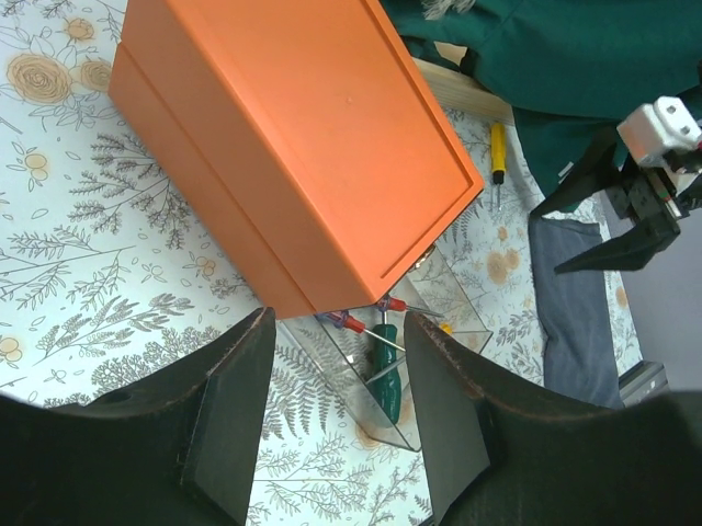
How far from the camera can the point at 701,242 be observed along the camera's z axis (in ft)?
2.434

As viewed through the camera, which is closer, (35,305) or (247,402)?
(247,402)

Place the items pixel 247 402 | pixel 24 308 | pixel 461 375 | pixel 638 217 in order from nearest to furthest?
pixel 461 375 → pixel 247 402 → pixel 24 308 → pixel 638 217

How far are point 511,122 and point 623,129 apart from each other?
13.71 inches

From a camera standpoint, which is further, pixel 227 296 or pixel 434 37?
pixel 434 37

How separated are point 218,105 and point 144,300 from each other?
166 millimetres

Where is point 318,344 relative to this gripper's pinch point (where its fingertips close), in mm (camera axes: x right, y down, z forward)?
(-19, 50, 228)

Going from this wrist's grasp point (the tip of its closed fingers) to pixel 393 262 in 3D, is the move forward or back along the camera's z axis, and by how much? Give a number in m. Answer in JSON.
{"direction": "forward", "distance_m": 0.139}

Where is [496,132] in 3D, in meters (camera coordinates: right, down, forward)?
(0.227, -0.199, 0.631)

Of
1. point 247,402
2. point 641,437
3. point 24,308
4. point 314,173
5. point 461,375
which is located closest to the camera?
point 641,437

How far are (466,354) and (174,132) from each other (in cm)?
27.4

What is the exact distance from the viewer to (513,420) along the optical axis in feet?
0.186

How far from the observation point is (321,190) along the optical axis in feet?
0.871

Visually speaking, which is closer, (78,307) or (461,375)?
(461,375)

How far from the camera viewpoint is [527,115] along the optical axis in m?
0.572

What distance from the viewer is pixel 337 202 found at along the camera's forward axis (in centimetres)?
27.1

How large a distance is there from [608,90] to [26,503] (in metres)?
0.579

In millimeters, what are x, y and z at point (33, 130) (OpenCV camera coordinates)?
(-225, -99, 309)

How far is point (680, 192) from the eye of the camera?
0.350 meters

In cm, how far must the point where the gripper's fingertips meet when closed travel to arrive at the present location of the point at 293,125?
15.6

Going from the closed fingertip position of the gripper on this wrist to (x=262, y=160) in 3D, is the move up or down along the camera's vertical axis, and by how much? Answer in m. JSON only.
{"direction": "up", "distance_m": 0.081}

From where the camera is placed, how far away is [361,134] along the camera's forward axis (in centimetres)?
29.3

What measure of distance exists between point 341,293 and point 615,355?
2.198 ft

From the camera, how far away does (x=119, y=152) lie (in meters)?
0.340

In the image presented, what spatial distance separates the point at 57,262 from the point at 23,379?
3.21 inches

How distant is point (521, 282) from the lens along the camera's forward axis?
24.26 inches

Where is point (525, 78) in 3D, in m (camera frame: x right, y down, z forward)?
(0.214, -0.220, 0.497)
